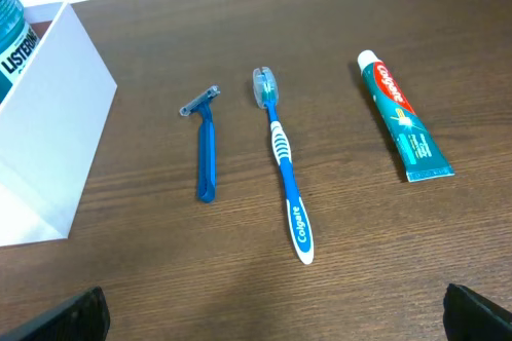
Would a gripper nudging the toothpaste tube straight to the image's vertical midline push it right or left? Left.
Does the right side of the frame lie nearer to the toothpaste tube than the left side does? Yes.
